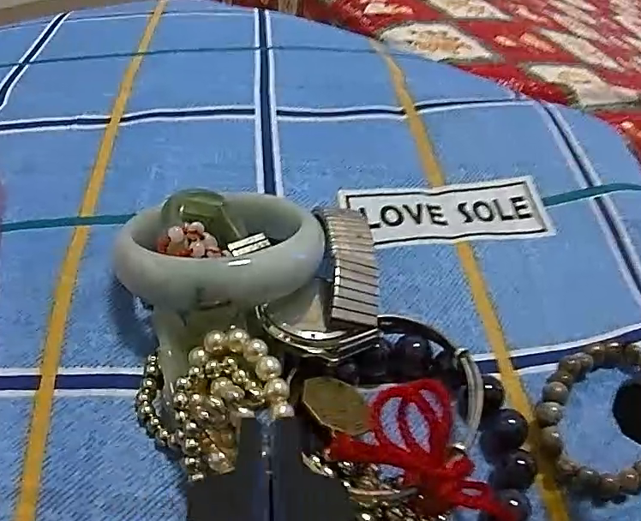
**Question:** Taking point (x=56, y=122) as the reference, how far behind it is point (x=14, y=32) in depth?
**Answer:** approximately 7.7 centimeters

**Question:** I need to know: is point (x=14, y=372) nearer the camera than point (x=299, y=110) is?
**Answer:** yes

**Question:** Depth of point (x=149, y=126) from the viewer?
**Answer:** approximately 25.1 centimeters

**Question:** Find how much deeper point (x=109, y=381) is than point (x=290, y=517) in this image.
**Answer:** approximately 6.8 centimeters

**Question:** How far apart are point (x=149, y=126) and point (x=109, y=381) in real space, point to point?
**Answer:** approximately 14.7 centimeters

